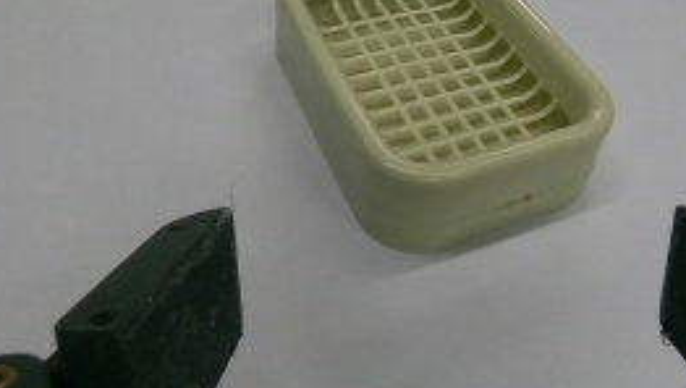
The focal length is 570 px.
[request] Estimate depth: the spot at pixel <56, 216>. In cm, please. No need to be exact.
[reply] The camera's distance to the spot at pixel <56, 216> comes out to 18 centimeters.
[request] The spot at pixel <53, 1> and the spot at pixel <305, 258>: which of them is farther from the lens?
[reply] In terms of distance to the camera, between the spot at pixel <53, 1> and the spot at pixel <305, 258> the larger belongs to the spot at pixel <53, 1>.
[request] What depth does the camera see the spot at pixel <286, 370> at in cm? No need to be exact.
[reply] The photo places the spot at pixel <286, 370> at a depth of 15 centimeters.
